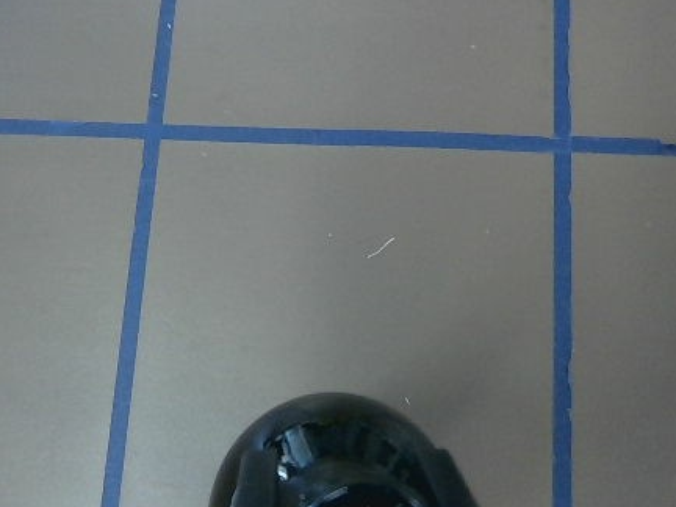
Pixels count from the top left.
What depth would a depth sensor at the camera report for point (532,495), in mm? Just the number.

392

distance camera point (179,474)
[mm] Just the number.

399

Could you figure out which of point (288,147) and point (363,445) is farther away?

point (288,147)

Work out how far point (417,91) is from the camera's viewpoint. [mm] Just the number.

433

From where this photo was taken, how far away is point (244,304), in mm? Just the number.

414

